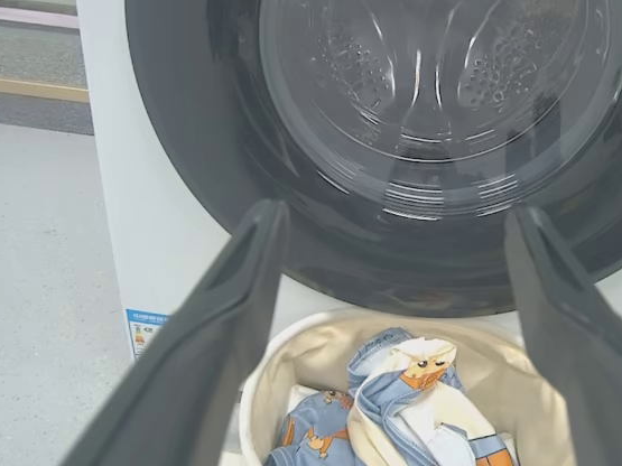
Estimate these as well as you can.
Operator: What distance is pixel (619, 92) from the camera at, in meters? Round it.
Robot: Roughly 0.39 meters
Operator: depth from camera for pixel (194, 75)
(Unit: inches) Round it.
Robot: Roughly 18 inches
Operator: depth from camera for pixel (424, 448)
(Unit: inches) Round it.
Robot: Roughly 18 inches
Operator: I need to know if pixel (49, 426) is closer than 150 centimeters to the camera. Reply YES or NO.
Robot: YES
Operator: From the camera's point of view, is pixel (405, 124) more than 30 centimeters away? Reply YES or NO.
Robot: YES
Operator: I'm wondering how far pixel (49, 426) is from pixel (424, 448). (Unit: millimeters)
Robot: Roughly 493 millimeters
